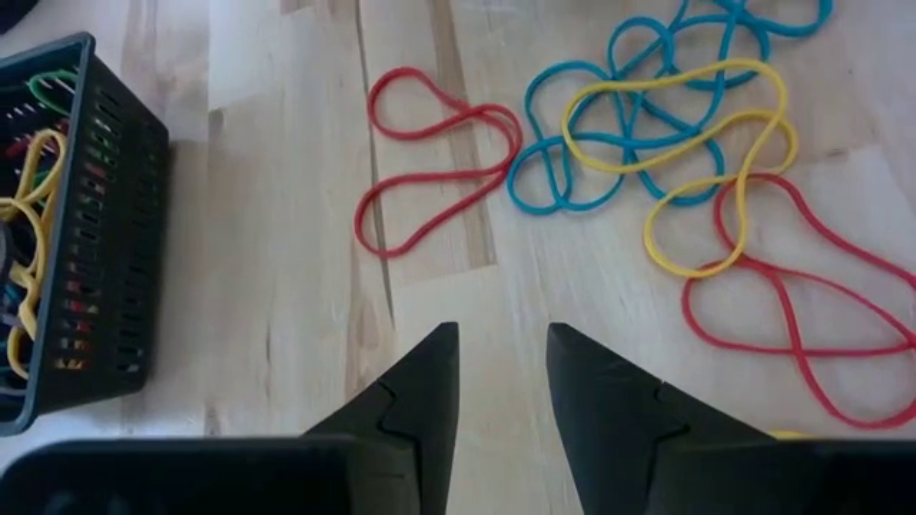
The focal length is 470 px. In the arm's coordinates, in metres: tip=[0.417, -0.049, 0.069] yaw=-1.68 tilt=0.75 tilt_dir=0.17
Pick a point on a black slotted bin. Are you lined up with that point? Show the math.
Black slotted bin: at (103, 271)
Spot straight below the gripper: (532, 372)
Error right in the image ≈ -0.161 m
Error up in the image ≈ 0.041 m
Image right, in the arm's axes = (cos(yaw), sin(yaw)) = (cos(-1.68), sin(-1.68)) = (-0.109, -0.994)
Image up, in the arm's axes = (-sin(yaw), cos(yaw)) = (0.994, -0.109)
Move = error right × image right + error up × image up = -0.161 × (-0.109, -0.994) + 0.041 × (0.994, -0.109) = (0.058, 0.156) m
Target = tip + move = (0.417, -0.049) + (0.058, 0.156) = (0.475, 0.107) m
Length of the move = √(0.058² + 0.156²) = 0.166 m
Lined up (within 0.02 m)? 0.166 ≥ 0.02, so no
